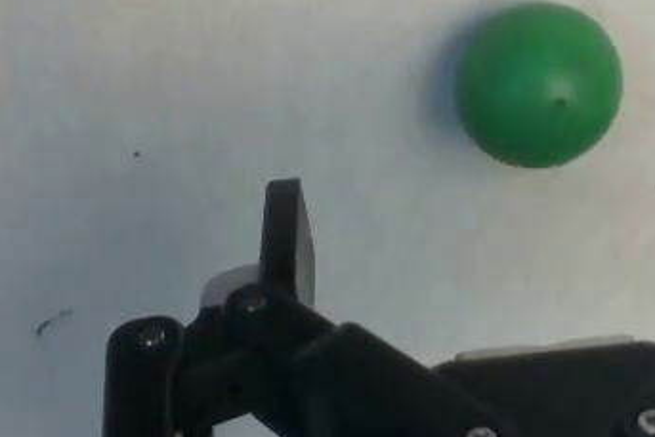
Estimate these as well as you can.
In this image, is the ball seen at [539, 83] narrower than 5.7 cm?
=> Yes
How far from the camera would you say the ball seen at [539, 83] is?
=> Around 29.8 cm
